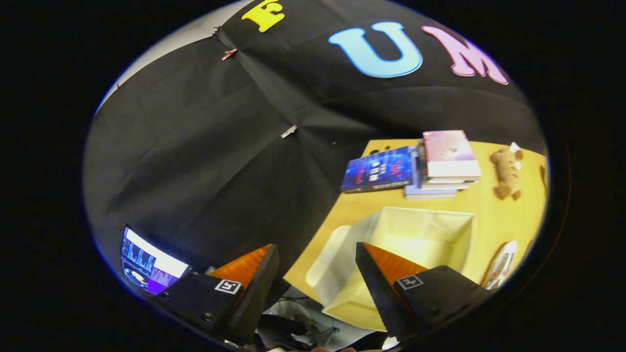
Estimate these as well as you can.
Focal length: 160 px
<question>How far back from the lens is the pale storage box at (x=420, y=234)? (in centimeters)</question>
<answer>32.0 centimeters</answer>
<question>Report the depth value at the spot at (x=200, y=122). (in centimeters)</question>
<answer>50.7 centimeters</answer>
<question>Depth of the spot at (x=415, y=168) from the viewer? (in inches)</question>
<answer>18.3 inches</answer>
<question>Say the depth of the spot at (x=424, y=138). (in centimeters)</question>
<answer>47.8 centimeters</answer>
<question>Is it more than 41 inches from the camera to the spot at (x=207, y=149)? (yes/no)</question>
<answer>no</answer>
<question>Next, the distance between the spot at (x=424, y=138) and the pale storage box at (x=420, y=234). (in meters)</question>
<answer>0.400 meters</answer>
